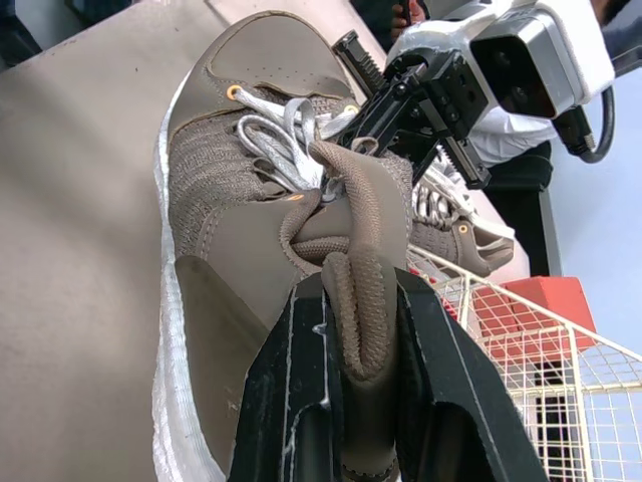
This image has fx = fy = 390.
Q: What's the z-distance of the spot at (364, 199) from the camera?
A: 10 centimeters.
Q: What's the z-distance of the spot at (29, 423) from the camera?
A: 19 centimeters.
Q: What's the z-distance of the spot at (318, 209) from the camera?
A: 11 centimeters.
